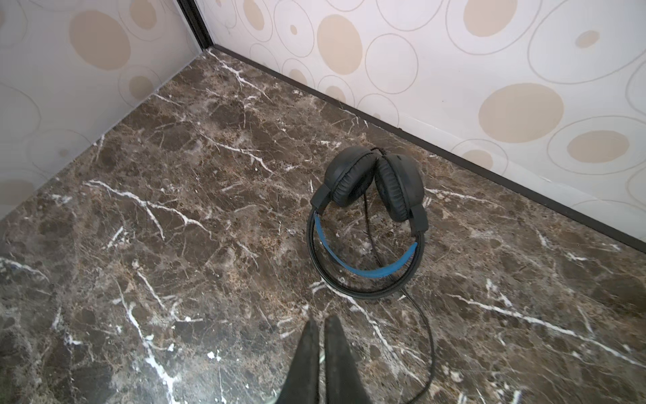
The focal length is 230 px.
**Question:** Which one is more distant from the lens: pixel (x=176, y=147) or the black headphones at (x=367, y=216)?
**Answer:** The farther one is pixel (x=176, y=147).

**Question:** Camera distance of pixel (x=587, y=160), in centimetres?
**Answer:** About 35.2cm from the camera.

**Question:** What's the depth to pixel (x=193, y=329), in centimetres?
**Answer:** Roughly 34.5cm.

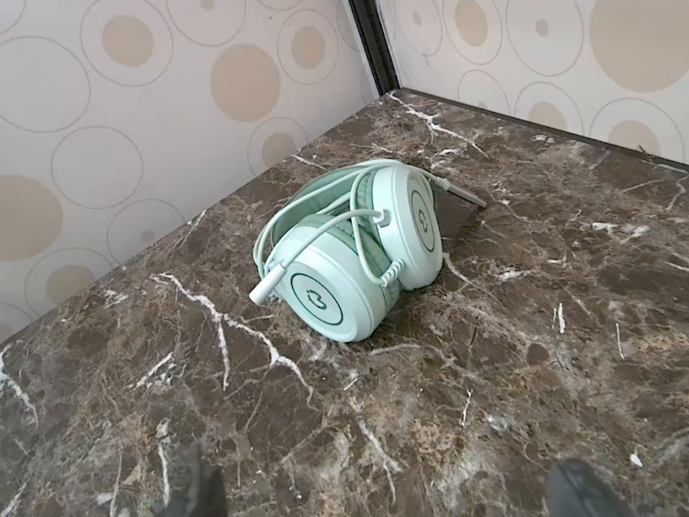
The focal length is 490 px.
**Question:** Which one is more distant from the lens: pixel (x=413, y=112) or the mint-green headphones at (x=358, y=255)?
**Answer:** The farther one is pixel (x=413, y=112).

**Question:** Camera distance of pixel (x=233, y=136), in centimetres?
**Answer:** About 73.6cm from the camera.

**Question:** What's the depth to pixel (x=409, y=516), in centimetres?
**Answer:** Roughly 30.3cm.

